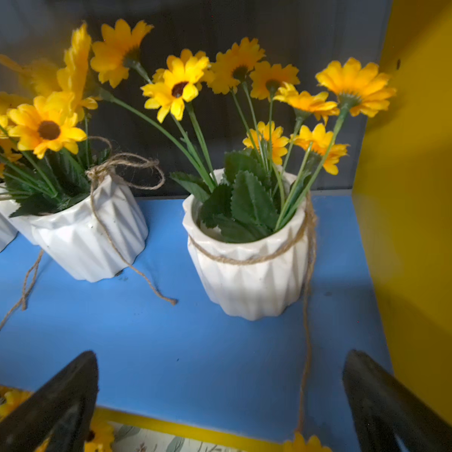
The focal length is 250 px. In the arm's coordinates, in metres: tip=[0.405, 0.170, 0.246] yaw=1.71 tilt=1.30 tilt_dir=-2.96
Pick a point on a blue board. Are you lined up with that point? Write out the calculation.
Blue board: pixel (199, 368)
Where the gripper would land if it went straight down: (253, 427)
Gap right in the image ~ -0.038 m
Gap up in the image ~ 0.035 m
Image right, in the arm's axes = (cos(yaw), sin(yaw)) = (cos(1.71), sin(1.71)) = (-0.139, 0.990)
Image up, in the arm's axes = (-sin(yaw), cos(yaw)) = (-0.990, -0.139)
Move = gap right * image right + gap up * image up = -0.038 * (-0.139, 0.990) + 0.035 * (-0.990, -0.139) = (-0.029, -0.042) m
New position = tip + move = (0.405, 0.170) + (-0.029, -0.042) = (0.376, 0.128) m
Length of the move = sqrt((-0.029)**2 + (-0.042)**2) = 0.051 m
Lined up (within 0.02 m)? 0.051 >= 0.02, so no
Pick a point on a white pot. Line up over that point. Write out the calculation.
White pot: pixel (254, 290)
Where the gripper would land if it went straight down: (253, 427)
Gap right in the image ~ 0.010 m
Gap up in the image ~ 0.061 m
Image right, in the arm's axes = (cos(yaw), sin(yaw)) = (cos(1.71), sin(1.71)) = (-0.139, 0.990)
Image up, in the arm's axes = (-sin(yaw), cos(yaw)) = (-0.990, -0.139)
Move = gap right * image right + gap up * image up = 0.010 * (-0.139, 0.990) + 0.061 * (-0.990, -0.139) = (-0.062, 0.001) m
New position = tip + move = (0.405, 0.170) + (-0.062, 0.001) = (0.343, 0.171) m
Length of the move = sqrt((-0.062)**2 + 0.001**2) = 0.062 m
Lined up already (within 0.02 m)? 0.062 >= 0.02, so no
